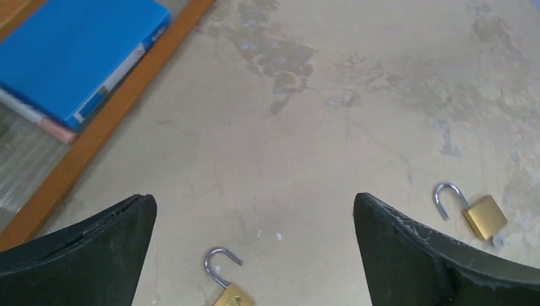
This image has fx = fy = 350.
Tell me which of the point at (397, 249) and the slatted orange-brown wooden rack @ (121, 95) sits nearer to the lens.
The point at (397, 249).
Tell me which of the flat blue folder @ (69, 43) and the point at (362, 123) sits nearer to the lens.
The flat blue folder @ (69, 43).
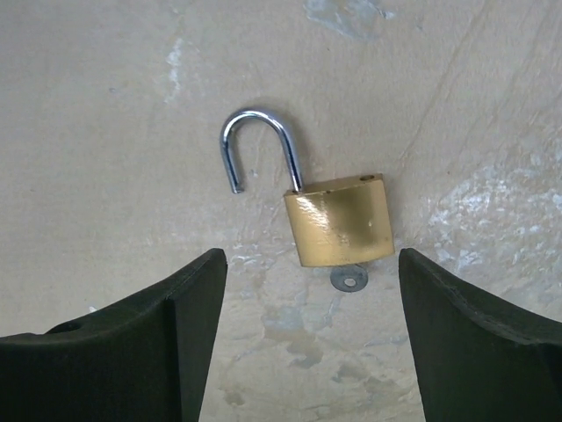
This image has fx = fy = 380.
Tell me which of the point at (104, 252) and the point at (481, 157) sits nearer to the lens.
The point at (481, 157).
